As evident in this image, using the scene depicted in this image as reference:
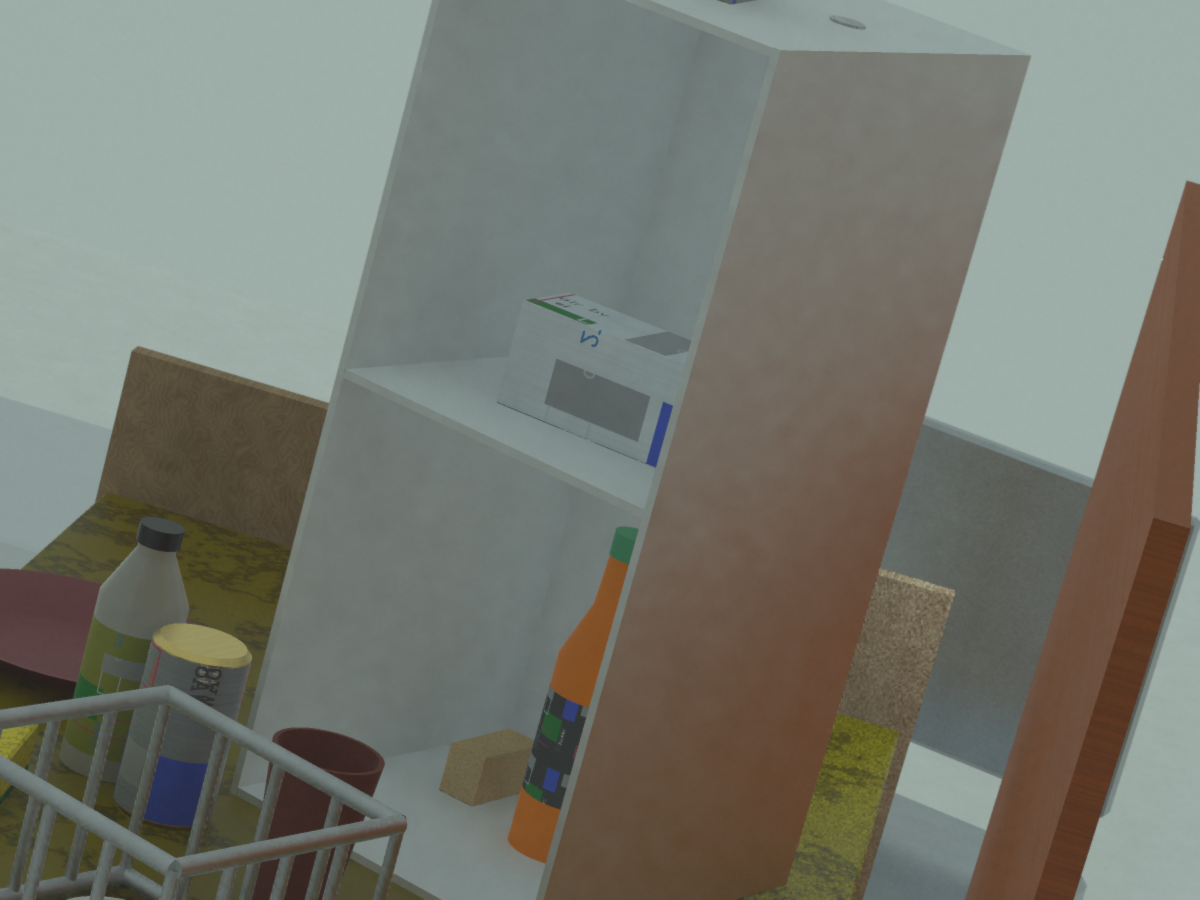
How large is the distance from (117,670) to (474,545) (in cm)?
30.0

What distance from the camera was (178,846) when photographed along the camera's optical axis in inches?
105.92

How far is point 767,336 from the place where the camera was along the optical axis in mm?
2621

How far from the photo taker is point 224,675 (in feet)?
8.809

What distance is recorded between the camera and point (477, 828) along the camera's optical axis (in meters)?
2.845

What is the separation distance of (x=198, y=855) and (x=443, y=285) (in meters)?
0.577

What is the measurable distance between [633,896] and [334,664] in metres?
0.267

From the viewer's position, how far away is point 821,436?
272.1 cm

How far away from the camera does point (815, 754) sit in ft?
9.438

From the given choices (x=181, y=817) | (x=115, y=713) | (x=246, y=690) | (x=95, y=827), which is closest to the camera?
(x=95, y=827)

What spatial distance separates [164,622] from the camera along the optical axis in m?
2.740

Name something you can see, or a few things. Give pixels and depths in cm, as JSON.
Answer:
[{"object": "can", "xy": [185, 741], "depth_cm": 269.1}, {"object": "bottle", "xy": [126, 638], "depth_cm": 273.8}]

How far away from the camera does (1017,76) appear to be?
9.028ft

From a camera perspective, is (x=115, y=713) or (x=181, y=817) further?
(x=181, y=817)

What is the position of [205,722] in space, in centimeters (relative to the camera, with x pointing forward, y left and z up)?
(254.7, 24.1, -16.6)

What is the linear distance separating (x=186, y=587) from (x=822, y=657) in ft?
1.927

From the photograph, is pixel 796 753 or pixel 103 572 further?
pixel 103 572

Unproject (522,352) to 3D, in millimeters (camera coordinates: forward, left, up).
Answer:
(2728, 51, 64)
